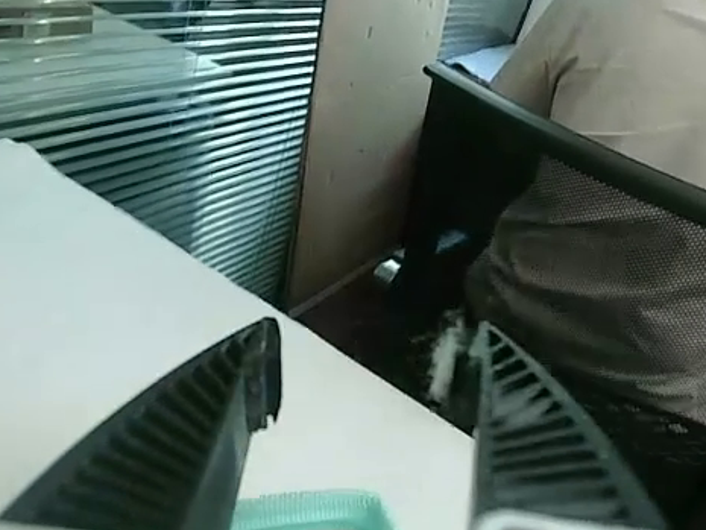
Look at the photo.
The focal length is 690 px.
Q1. What's the depth to pixel [129, 331]?
A1. Approximately 55.3 cm.

Q2. What's the depth to pixel [249, 251]?
A2. Approximately 126.7 cm.

Q3. What's the depth to pixel [271, 76]?
A3. Approximately 110.2 cm.

Q4. What's the depth to pixel [207, 184]?
A4. Approximately 109.2 cm.

